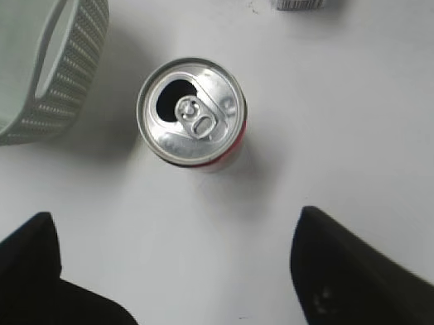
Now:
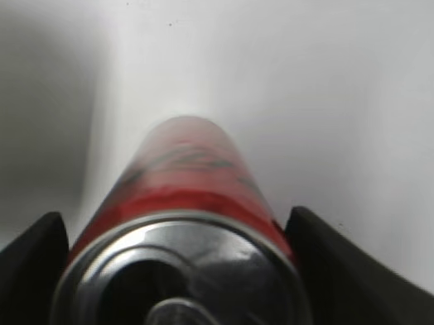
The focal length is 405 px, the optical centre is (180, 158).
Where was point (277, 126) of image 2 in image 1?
[273, 124]
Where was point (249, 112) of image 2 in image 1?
[256, 112]
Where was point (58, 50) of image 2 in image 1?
[148, 58]
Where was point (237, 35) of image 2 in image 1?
[255, 65]
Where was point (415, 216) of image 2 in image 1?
[359, 201]
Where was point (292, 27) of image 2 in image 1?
[290, 65]
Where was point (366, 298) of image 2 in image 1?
on the gripper
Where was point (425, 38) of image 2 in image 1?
[373, 84]
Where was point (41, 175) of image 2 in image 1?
[119, 131]
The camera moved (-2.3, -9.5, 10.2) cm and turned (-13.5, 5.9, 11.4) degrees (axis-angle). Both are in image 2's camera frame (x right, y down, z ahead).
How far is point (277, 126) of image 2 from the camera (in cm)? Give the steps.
Same point in image 1: (273, 124)
Lens distortion: small
Without the rotation = (273, 124) rotated by (13.5, -5.9, -11.4) degrees = (215, 12)
Disparity in y = 12 − 126 = -114 px
Pixels from centre = 12 − 158 = -146 px
Depth = (focal length × move down − pixels from centre × move ahead) / disparity = (405 × (-9.5) − (-146) × 10.2) / (-114) = (-3847.5 − (-1489.2)) / (-114) = -2358.3 / (-114) = 20.7 cm
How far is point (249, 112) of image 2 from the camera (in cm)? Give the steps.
Same point in image 1: (256, 112)
Lens distortion: small
Without the rotation = (256, 112) rotated by (13.5, -5.9, -11.4) degrees = (196, 2)
Disparity in y = 2 − 112 = -110 px
Pixels from centre = 2 − 158 = -156 px
Depth = (focal length × move down − pixels from centre × move ahead) / disparity = (405 × (-9.5) − (-156) × 10.2) / (-110) = (-3847.5 − (-1591.2)) / (-110) = -2256.3 / (-110) = 20.5 cm
